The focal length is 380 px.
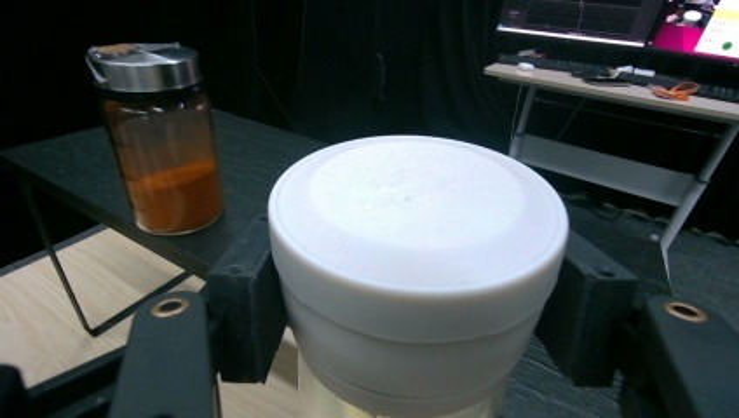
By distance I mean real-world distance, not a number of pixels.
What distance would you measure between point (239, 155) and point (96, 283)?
0.278 metres

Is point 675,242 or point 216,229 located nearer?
point 216,229

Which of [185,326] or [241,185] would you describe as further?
[241,185]

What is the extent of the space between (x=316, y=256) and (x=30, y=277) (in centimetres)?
56.2

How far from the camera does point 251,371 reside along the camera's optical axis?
0.239 feet

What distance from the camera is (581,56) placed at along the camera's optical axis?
5.360 ft

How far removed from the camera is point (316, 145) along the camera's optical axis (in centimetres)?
35.7

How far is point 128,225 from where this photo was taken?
0.247 metres

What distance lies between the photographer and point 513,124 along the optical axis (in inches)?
84.82

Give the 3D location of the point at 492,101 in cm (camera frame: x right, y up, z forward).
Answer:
(70.6, 61.5, 216.7)

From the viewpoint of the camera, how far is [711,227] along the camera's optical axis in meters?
1.878

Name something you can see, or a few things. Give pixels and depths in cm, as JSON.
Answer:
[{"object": "orange jar", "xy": [161, 138], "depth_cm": 20.8}]

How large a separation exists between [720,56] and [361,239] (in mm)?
1885

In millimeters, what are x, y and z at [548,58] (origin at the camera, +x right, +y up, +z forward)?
(804, 678, 1691)

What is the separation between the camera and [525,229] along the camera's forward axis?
0.225 feet

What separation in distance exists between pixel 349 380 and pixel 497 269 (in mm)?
35

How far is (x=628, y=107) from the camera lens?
1.651 m
